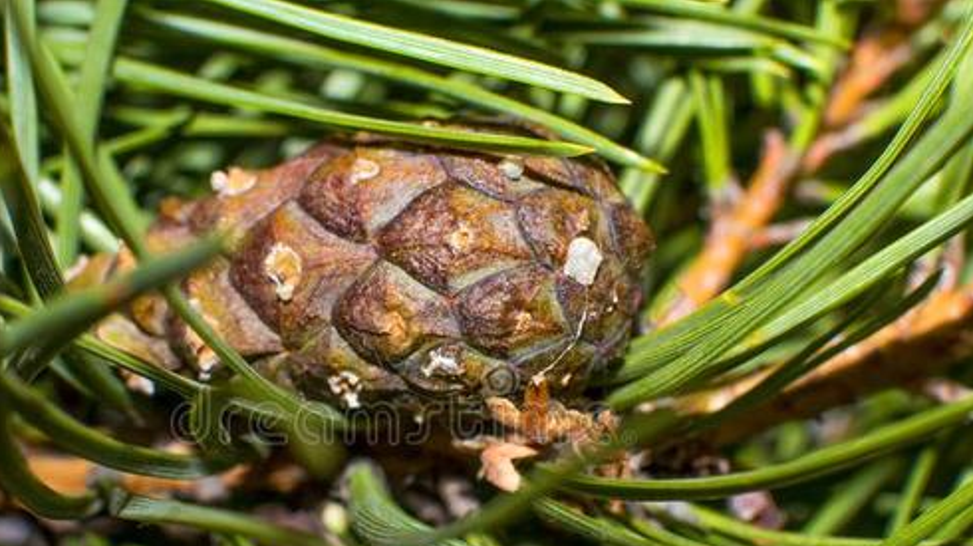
What distance is the brown pine cone @ x=406, y=274 from the camera at?
=> 12.4 cm
What distance is pixel x=539, y=269 from the camera at?
=> 12.4 cm
What distance is pixel x=819, y=88 from the camera at?
=> 15.3 cm
